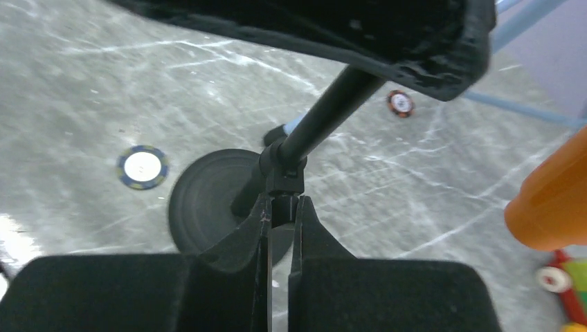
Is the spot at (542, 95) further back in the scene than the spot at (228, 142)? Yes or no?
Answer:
yes
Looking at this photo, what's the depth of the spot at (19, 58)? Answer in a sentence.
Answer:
Looking through the camera, the spot at (19, 58) is about 25.5 cm away.
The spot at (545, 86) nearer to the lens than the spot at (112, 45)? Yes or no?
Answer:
no
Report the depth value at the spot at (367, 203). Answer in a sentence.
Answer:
The spot at (367, 203) lies at roughly 32.2 cm from the camera.
